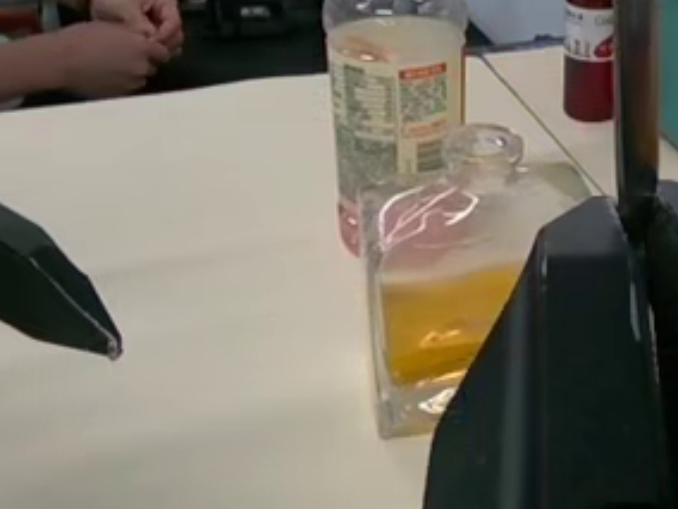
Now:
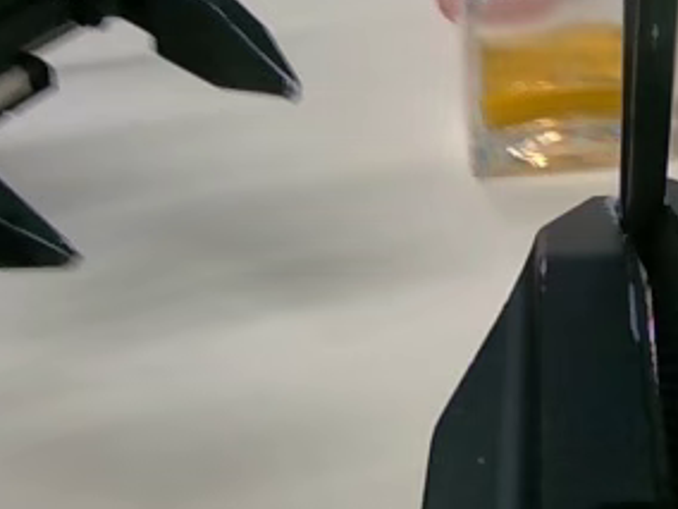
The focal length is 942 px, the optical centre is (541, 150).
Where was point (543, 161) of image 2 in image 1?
hidden
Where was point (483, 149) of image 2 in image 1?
[388, 402]
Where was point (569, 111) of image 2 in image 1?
hidden
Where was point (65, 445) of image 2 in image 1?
out of view
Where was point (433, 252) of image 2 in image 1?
out of view
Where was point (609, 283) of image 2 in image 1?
on the gripper
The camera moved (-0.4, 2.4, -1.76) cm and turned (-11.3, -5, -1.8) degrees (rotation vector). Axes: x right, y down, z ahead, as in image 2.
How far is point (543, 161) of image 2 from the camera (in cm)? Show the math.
Same point in image 1: hidden, so can't triangulate
Depth ≈ 38.8 cm
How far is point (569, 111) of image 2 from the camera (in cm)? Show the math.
Same point in image 1: hidden, so can't triangulate
Depth ≈ 37.8 cm
